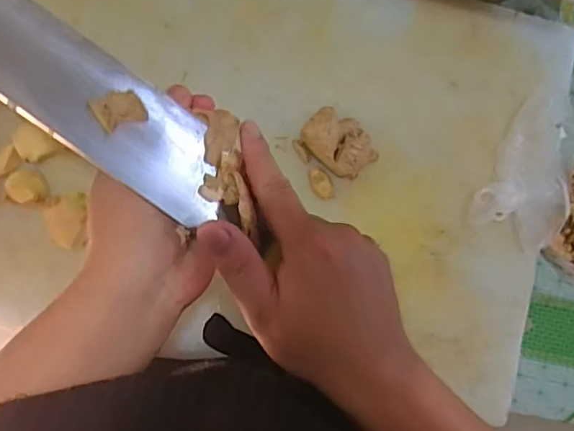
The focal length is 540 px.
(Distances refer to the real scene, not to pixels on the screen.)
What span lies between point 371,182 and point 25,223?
1.034 ft

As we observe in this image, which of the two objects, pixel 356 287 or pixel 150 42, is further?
pixel 150 42

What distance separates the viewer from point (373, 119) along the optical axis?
19.72 inches

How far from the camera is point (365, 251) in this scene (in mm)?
295

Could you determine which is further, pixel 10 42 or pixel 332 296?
pixel 332 296

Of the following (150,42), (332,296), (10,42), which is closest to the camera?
(10,42)

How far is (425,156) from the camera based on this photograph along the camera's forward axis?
0.508 m

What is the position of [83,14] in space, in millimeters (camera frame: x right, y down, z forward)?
(-182, -179, 484)

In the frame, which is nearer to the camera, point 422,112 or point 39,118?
point 39,118

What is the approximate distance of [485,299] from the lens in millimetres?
508

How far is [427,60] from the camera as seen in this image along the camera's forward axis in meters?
0.514

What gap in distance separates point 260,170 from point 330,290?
7.9 centimetres

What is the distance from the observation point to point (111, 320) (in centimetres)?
27.3

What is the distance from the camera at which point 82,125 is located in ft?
0.798

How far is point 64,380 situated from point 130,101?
14.1 cm

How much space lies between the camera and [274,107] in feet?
1.648

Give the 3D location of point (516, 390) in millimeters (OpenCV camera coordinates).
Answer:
(226, 173, 521)

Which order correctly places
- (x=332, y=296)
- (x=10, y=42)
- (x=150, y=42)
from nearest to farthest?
1. (x=10, y=42)
2. (x=332, y=296)
3. (x=150, y=42)

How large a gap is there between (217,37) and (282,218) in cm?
27.9

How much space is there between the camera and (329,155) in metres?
0.477

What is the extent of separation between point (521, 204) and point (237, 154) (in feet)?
0.992

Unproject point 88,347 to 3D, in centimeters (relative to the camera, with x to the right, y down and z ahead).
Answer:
(-9.9, 6.6, 27.0)

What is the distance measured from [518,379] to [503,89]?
0.284m
